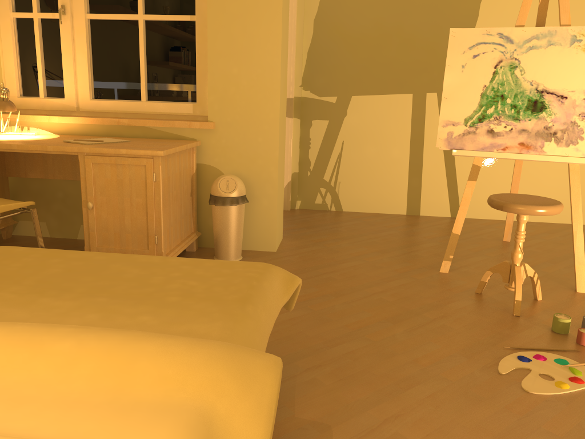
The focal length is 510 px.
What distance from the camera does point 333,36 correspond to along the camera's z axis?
4.36 m

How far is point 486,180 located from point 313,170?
1.54 m

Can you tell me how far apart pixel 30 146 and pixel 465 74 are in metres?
2.46

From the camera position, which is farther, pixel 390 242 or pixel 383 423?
pixel 390 242

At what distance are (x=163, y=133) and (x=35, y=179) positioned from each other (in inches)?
38.3

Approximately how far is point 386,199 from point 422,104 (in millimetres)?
894

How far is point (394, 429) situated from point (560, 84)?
7.18 feet

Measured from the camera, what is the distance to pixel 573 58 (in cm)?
278

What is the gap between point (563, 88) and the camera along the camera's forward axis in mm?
2799

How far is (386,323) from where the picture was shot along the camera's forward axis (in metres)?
2.35

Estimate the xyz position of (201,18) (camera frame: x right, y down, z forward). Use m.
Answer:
(-0.58, -1.28, 3.23)

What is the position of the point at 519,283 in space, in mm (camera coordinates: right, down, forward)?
(1122, 318, 2504)

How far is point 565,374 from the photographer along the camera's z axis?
76.6 inches

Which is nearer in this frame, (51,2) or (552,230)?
(51,2)

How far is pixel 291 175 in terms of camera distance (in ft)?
15.1

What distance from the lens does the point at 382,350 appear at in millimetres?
2102

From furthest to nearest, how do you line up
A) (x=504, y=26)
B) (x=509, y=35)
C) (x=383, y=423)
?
(x=504, y=26)
(x=509, y=35)
(x=383, y=423)

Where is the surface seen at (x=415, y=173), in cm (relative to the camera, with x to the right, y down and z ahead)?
(111, -41, 455)

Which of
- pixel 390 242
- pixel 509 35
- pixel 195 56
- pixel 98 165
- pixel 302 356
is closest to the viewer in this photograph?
pixel 302 356

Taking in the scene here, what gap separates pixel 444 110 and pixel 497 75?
347mm

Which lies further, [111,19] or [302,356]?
[111,19]

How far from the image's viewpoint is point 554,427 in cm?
163

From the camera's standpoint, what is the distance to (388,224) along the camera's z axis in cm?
424
